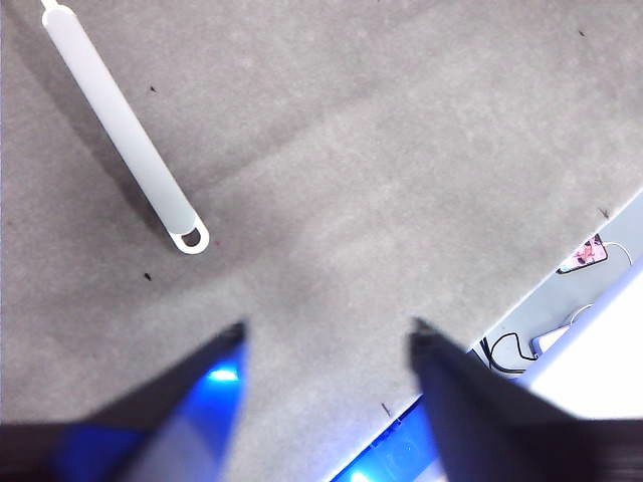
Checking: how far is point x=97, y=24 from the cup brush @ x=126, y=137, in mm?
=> 95
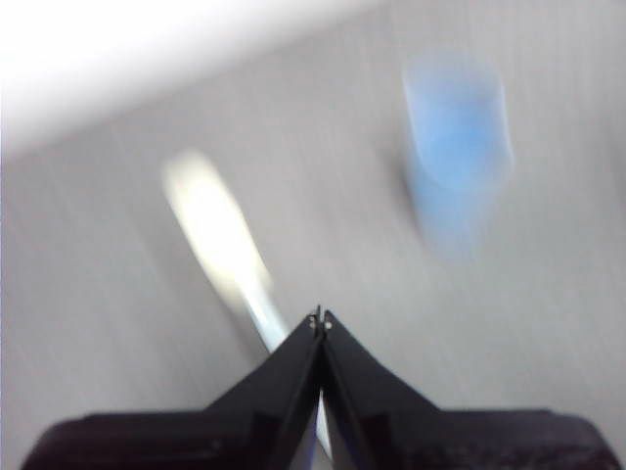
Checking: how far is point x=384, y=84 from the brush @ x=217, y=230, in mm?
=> 352
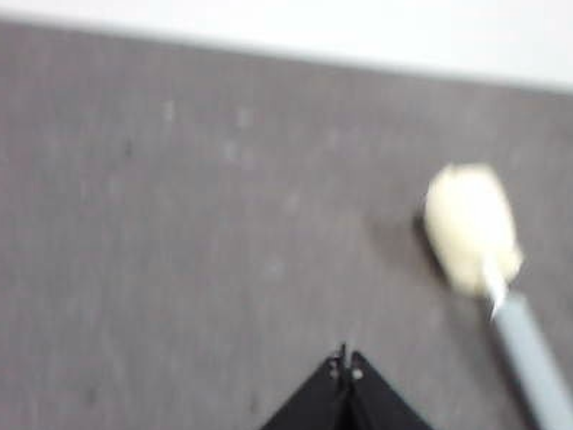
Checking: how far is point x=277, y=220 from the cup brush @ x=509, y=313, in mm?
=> 170
